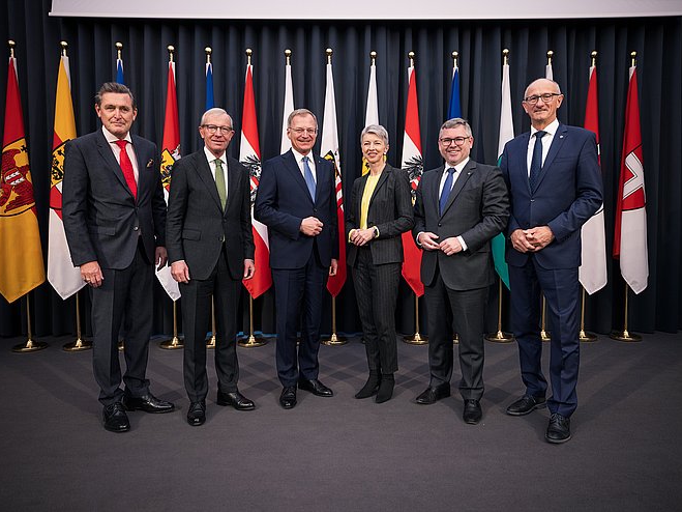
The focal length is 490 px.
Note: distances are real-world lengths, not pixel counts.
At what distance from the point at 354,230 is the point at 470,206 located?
0.67 meters

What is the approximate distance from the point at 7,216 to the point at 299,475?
3.69 meters

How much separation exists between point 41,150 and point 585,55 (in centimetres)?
524

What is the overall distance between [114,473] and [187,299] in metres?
0.90

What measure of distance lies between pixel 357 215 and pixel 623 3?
341 centimetres

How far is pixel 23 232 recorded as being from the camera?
14.1 ft

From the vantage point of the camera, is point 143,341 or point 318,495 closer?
point 318,495

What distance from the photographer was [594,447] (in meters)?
2.34

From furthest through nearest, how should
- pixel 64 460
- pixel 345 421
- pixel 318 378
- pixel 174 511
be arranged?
pixel 318 378 > pixel 345 421 > pixel 64 460 > pixel 174 511

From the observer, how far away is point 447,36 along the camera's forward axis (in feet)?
15.5

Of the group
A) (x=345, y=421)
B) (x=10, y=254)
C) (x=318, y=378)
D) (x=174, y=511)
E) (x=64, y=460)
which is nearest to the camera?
(x=174, y=511)

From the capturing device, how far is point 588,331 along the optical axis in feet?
15.5

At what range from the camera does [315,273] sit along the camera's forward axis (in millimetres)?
2987

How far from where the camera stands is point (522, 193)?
2520 millimetres

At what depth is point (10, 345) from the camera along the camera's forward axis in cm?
432

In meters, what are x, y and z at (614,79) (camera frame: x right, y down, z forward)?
(2.61, -1.69, 4.63)

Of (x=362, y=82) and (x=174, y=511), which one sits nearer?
(x=174, y=511)

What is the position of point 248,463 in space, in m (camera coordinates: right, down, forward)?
(-0.42, 0.94, 2.22)

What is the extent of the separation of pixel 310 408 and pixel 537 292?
1.44 meters

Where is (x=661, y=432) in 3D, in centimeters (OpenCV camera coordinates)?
(166, 91, 250)

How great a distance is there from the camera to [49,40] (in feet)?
14.9

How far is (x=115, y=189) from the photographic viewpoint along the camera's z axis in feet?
8.33

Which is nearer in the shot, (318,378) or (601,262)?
(318,378)
